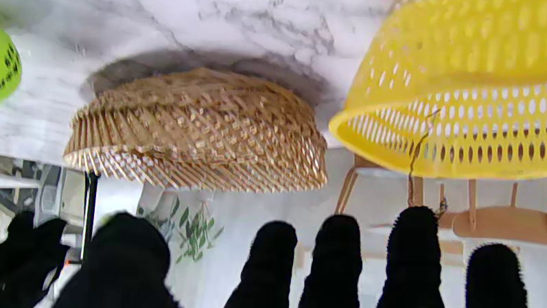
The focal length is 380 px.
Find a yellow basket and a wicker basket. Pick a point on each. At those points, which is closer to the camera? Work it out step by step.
Yellow basket: at (524, 82), depth ≈ 12.9 cm
Wicker basket: at (204, 128), depth ≈ 28.0 cm
Depths: 12.9 < 28.0
Closer: yellow basket
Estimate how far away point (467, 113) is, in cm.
27.6
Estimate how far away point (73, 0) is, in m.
0.22
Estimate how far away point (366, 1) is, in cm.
20.3
